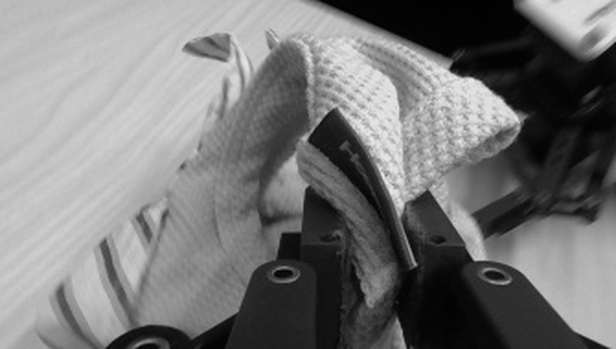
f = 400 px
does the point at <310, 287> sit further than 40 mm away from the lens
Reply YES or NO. YES.
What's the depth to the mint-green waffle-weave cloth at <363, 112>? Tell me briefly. 92 mm or so.
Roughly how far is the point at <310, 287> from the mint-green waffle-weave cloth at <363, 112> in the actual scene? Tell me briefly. About 44 mm apart.
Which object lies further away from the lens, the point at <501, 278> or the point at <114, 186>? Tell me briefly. That's the point at <114, 186>.
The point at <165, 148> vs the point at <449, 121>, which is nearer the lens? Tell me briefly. Should be the point at <449, 121>.
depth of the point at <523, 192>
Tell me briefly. Looks like 210 mm.
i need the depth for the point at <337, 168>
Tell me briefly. Around 92 mm.
